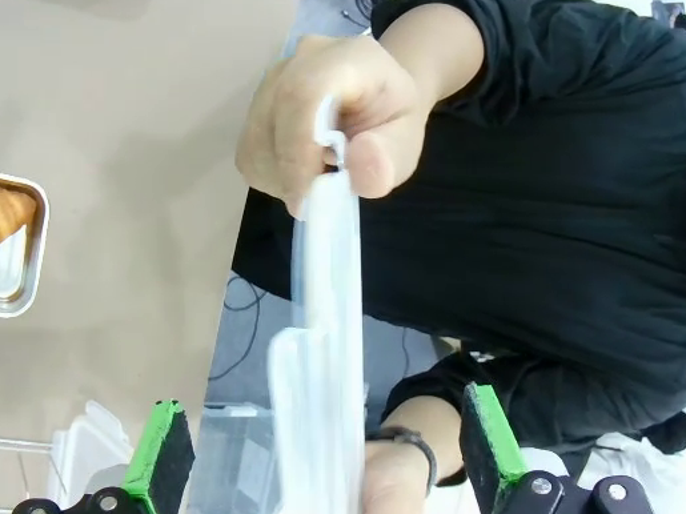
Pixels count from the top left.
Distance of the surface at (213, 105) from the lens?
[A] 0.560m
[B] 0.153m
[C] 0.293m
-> A
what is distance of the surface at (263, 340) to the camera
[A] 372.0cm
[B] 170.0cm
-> B
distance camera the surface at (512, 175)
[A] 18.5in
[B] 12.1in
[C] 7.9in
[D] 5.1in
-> A
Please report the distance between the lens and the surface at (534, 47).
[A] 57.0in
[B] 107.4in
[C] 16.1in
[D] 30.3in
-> C
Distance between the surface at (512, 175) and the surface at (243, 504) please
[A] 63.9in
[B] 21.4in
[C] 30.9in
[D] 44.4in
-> A
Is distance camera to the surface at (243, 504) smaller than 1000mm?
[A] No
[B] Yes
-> A
